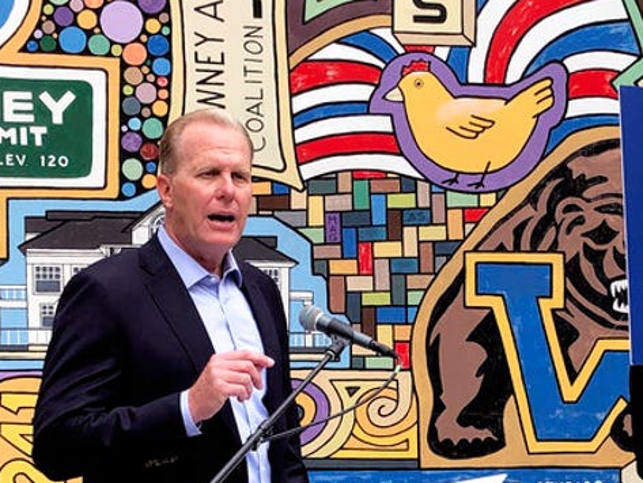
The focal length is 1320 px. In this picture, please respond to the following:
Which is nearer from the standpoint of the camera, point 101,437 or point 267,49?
point 101,437

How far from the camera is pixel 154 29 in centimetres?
545

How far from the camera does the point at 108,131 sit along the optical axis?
5391 mm

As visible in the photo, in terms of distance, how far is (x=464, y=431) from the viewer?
547 cm

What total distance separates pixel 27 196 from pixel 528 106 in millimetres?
2115

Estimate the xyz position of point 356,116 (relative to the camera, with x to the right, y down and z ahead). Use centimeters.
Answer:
(15, -52, 552)

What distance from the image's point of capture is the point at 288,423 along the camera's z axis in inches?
133

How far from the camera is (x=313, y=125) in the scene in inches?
217

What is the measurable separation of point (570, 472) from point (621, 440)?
26cm

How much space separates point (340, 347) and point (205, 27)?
2.81 m

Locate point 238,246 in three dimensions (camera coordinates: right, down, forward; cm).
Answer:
(-34, 2, 540)

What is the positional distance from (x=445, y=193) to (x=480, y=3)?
0.82 metres

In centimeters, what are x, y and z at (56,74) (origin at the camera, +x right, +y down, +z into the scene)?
(-107, -68, 538)

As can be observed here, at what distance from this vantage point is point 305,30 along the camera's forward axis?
554 centimetres

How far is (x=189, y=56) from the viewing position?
546cm

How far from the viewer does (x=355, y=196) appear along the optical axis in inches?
216

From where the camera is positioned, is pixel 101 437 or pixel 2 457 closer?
pixel 101 437

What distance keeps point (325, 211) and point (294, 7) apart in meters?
0.86

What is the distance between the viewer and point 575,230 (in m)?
5.62

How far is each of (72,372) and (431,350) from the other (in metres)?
2.60
